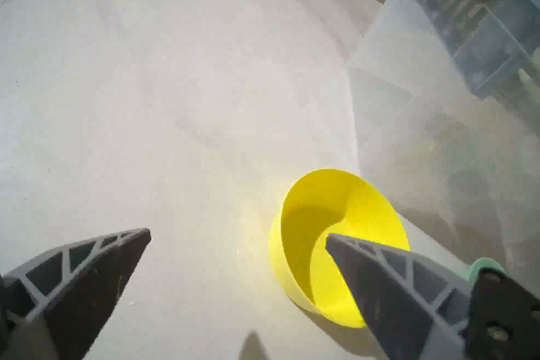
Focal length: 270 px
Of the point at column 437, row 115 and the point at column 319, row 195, the point at column 319, row 195 is lower.
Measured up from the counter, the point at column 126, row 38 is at 0.0 centimetres.
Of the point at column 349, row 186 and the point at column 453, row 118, the point at column 349, row 186 is lower.
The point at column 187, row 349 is 0.0 centimetres above the counter.
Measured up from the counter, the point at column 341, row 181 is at 3.9 centimetres.
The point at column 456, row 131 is 11.6 centimetres above the counter.
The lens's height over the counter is 20.4 centimetres.
